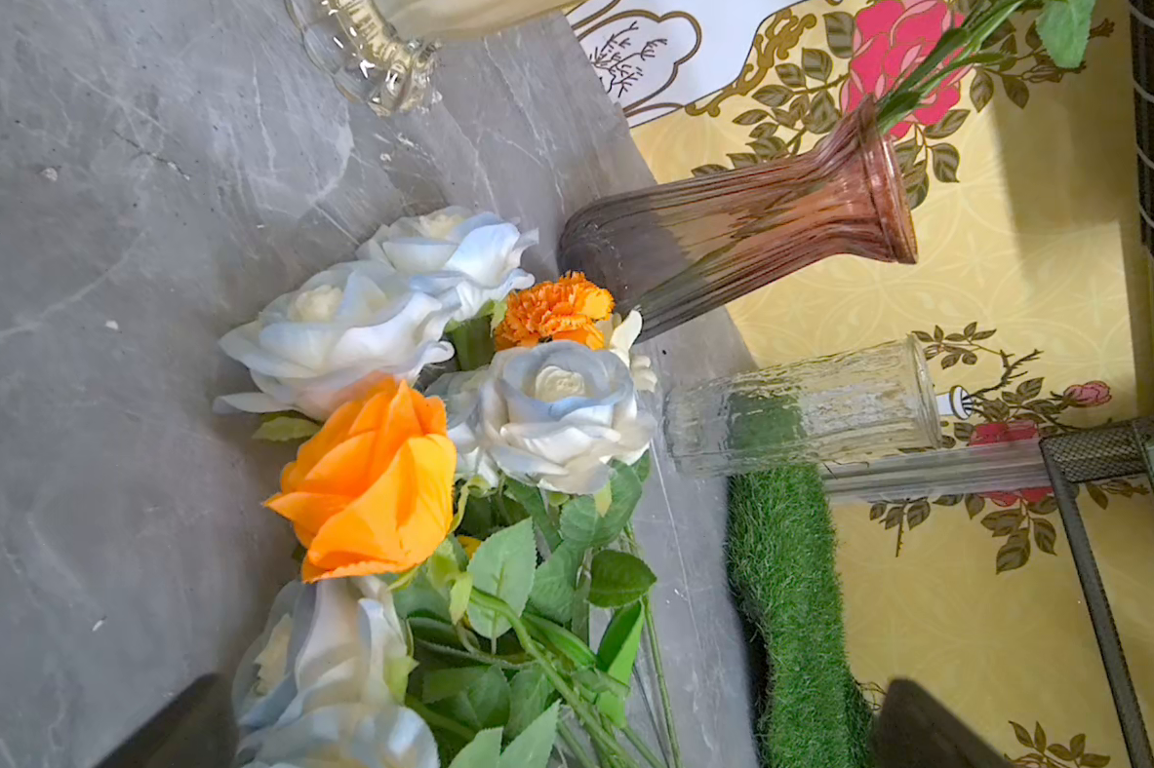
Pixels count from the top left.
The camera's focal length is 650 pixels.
Operator: Would the orange rose @ (367, 485) make it through a 3 centimeters-wide passage?
A: No
B: Yes
Robot: A
Operator: Say the depth of the orange rose @ (367, 485).
A: 10.0 centimeters
B: 20.4 centimeters
Robot: B
